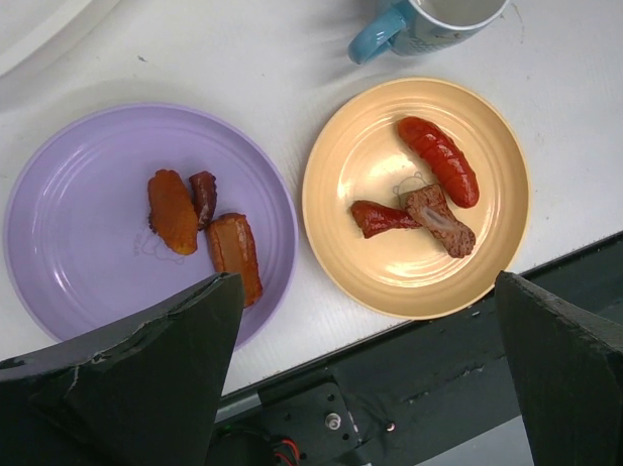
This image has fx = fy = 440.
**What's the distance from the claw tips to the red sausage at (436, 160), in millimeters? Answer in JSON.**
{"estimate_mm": 232}

